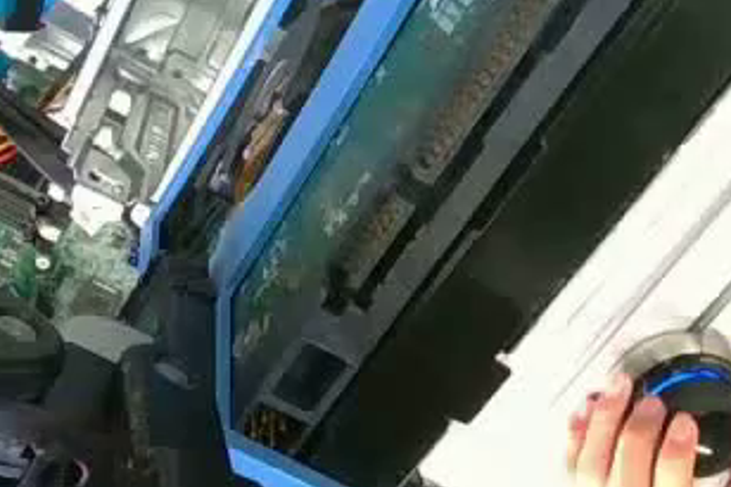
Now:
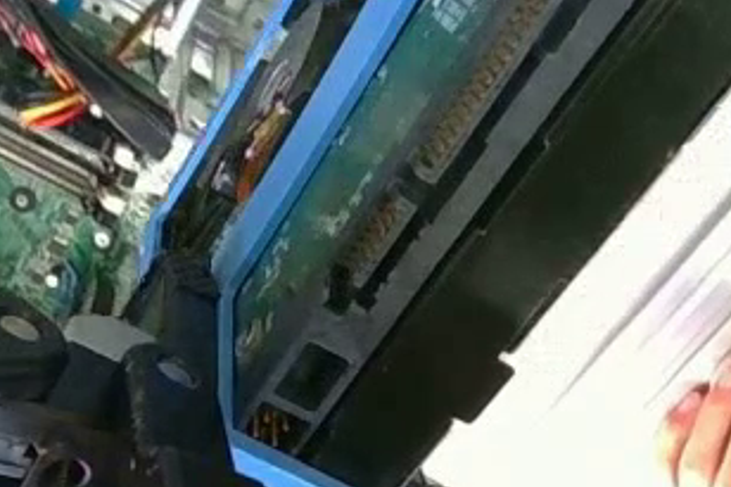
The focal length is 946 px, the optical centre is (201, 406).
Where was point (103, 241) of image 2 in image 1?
[44, 264]
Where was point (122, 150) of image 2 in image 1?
[53, 187]
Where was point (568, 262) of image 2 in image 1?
on the gripper
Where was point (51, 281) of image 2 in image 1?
out of view
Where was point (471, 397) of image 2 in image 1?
on the gripper
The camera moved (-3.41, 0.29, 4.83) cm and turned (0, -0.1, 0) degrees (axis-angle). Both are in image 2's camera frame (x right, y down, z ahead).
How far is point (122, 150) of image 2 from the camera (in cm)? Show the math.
Same point in image 1: (53, 187)
Lens distortion: small
Without the rotation = (53, 187) rotated by (0, 0.1, 0) degrees = (55, 187)
Shift in x = 55 − 122 = -67 px
Pixels from centre = 55 − 201 = -146 px
Depth = (focal length × move right − pixels from centre × move ahead) ÷ shift = (946 × (-3.41) − (-146) × 4.83) ÷ (-67) = (-3225.86 − (-705.18)) ÷ (-67) = -2520.68 ÷ (-67) = 37.6 cm
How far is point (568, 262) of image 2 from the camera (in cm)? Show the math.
Same point in image 1: it moves with the camera, so can't triangulate
Depth by eye ≈ 11.2 cm
